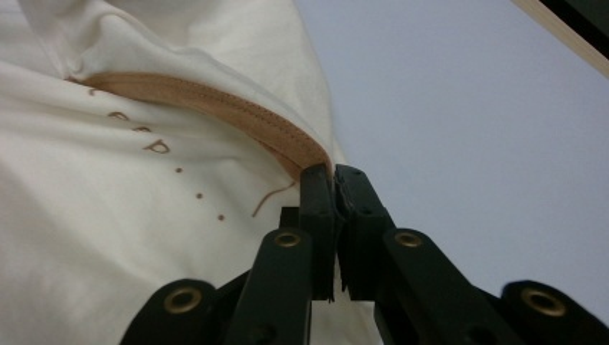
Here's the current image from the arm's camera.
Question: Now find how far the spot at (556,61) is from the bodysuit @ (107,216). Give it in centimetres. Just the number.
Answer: 33.9

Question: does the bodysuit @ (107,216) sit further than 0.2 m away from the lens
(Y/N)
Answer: N.

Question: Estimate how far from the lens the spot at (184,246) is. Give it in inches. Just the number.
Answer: 3.9

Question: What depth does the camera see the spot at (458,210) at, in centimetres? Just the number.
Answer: 17.0

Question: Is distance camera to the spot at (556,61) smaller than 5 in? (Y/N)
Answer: N.

